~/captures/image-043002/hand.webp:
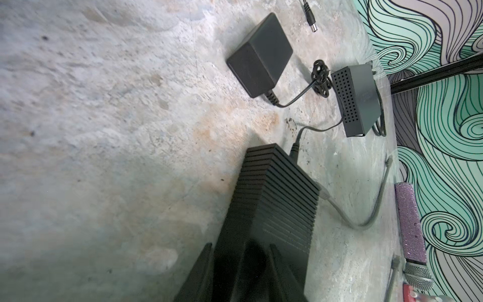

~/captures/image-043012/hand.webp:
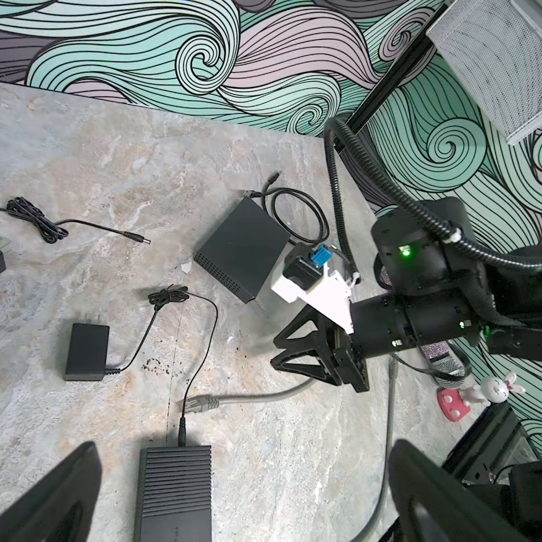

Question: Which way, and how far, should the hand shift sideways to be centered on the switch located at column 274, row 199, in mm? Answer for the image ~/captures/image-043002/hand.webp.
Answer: right: 24 mm

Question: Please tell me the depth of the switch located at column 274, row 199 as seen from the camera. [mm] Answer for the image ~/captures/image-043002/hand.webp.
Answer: about 106 mm

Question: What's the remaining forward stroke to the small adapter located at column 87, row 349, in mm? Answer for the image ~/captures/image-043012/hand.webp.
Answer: about 182 mm

